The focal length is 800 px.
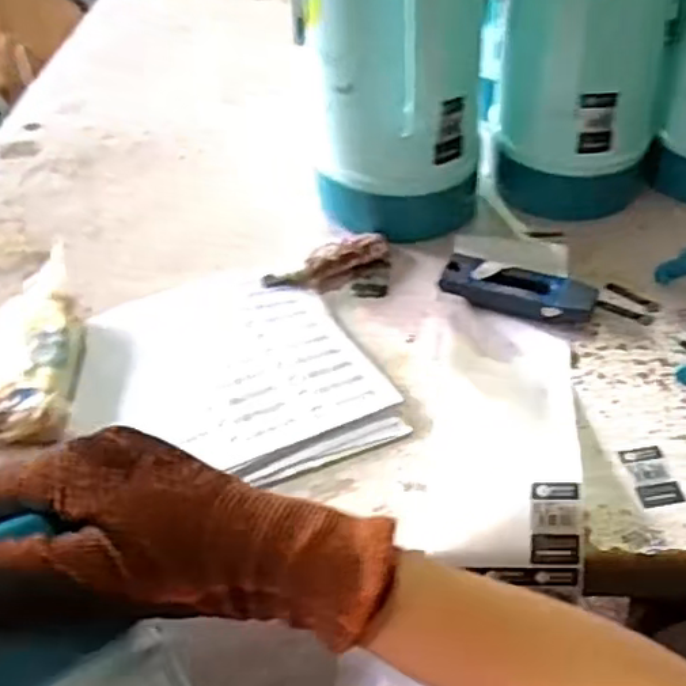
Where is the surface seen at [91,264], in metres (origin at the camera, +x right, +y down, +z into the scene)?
(-0.204, -0.061, 0.762)

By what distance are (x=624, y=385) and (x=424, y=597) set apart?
39.0 cm

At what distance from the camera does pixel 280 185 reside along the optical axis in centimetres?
84.2

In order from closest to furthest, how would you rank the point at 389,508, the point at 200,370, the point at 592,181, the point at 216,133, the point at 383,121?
the point at 389,508 → the point at 200,370 → the point at 383,121 → the point at 592,181 → the point at 216,133

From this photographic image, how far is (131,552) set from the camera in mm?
265

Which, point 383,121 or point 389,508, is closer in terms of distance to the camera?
point 389,508

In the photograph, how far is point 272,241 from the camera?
77.1 centimetres

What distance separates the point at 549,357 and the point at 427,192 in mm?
194

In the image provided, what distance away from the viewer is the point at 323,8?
66.9 cm

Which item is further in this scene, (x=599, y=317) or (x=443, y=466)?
(x=599, y=317)

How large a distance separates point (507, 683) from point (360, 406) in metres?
0.327

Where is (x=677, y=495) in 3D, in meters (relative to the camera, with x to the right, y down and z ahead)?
(0.235, 0.106, 0.525)

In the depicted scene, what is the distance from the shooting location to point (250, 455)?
0.558m

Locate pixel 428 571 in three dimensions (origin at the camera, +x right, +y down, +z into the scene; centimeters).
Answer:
(3.1, 8.3, 28.5)

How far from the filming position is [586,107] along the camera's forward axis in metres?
0.719

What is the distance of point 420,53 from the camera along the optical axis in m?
0.635

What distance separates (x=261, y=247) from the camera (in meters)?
0.764

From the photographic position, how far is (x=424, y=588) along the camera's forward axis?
28.3cm

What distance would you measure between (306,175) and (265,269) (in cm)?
15.8

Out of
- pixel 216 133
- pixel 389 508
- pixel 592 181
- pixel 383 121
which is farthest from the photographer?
pixel 216 133

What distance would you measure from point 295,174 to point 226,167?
0.226 feet

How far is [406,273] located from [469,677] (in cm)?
49.9

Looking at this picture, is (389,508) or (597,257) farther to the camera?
(597,257)
